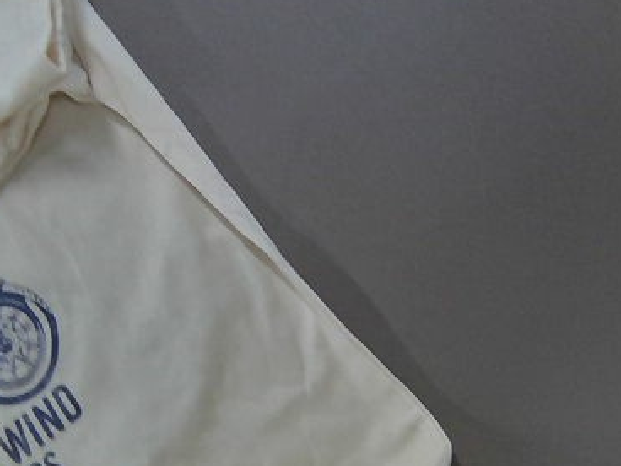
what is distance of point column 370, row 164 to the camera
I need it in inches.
12.8 in
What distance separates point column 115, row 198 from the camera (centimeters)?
34.3 cm
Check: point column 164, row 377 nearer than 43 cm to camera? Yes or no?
Yes
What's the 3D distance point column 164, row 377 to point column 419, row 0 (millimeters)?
189 mm
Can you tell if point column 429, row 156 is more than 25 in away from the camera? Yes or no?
No
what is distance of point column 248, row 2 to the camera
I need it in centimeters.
34.5 cm
